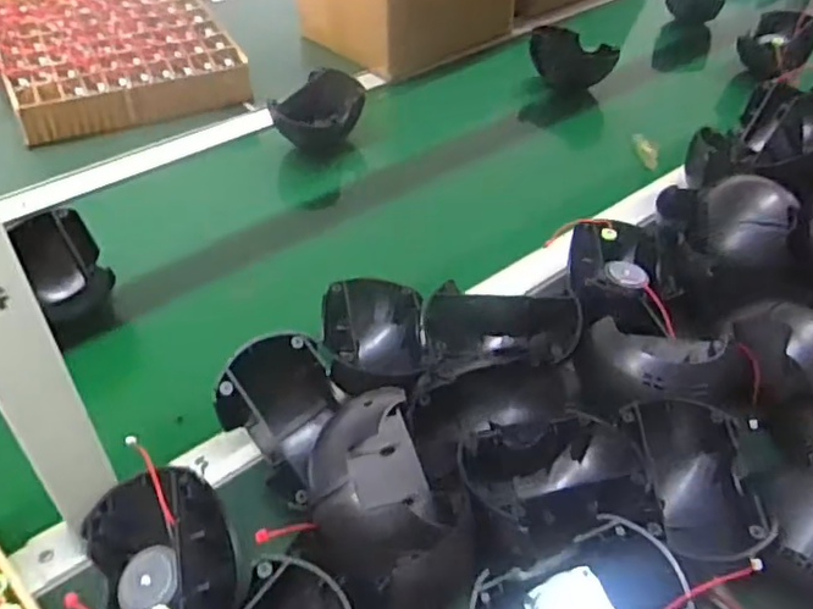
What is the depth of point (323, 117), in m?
0.90
